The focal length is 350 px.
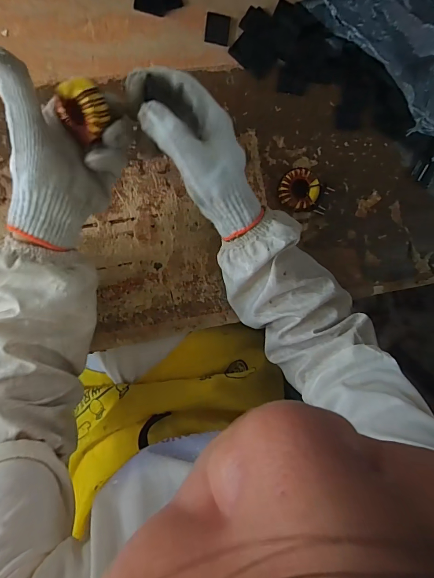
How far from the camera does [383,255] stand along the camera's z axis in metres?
0.459

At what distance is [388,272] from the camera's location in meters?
0.462

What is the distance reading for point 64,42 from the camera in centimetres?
39.3

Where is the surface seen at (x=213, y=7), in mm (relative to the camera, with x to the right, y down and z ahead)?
(-4, -332, 411)

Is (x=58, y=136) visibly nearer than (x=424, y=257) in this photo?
Yes

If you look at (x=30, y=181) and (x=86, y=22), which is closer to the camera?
(x=30, y=181)

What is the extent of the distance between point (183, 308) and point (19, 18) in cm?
37.0

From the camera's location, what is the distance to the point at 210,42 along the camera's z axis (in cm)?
41.5

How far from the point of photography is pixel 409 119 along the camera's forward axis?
43.3cm

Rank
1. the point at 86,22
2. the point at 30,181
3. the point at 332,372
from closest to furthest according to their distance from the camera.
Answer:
the point at 30,181 → the point at 332,372 → the point at 86,22

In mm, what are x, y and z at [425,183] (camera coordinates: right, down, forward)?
(269, -136, 449)

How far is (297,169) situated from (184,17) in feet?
0.725

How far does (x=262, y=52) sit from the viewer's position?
420 millimetres

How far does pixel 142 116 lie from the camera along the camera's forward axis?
27.9 centimetres

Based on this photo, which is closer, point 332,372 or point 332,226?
point 332,372

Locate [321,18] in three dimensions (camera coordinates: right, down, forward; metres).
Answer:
(0.125, -0.322, 0.415)

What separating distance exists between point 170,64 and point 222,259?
242mm

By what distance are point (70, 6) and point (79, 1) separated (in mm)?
12

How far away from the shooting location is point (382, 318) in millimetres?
534

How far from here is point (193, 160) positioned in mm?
289

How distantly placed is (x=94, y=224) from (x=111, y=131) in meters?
0.135

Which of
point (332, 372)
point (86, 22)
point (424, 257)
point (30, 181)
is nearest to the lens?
point (30, 181)

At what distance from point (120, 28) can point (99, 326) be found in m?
0.344
